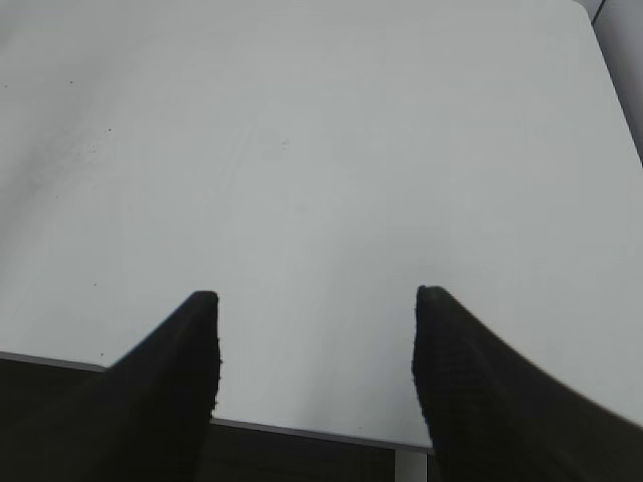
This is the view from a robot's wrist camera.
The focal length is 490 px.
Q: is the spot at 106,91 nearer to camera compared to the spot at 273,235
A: no
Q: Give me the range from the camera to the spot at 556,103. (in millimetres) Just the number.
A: 525
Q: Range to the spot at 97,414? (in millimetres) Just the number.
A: 71
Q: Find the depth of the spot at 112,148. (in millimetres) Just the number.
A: 473
